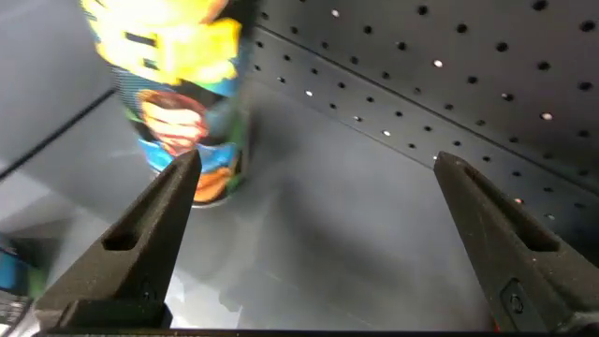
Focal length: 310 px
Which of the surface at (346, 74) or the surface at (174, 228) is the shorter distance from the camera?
The surface at (174, 228).
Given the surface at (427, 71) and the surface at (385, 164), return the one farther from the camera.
The surface at (385, 164).
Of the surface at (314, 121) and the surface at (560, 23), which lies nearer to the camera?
The surface at (560, 23).
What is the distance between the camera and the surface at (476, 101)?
21.4 cm.
